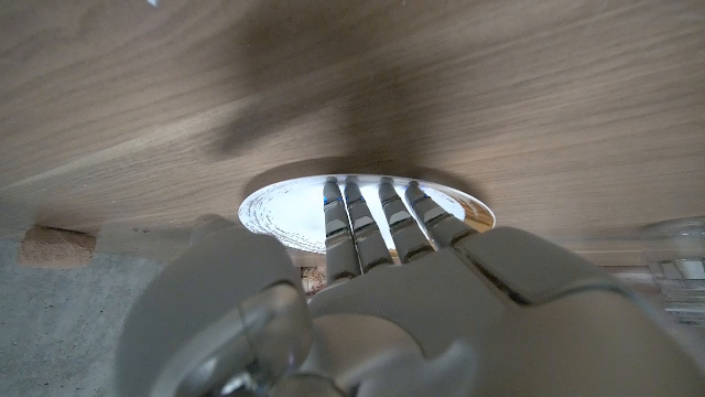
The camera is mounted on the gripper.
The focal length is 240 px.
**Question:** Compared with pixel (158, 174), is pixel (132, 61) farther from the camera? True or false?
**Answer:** False.

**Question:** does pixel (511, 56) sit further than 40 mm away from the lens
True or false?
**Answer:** True.

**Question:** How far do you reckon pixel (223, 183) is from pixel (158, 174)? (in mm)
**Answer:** I'd say 37 mm.

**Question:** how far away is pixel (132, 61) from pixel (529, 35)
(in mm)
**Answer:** About 123 mm.

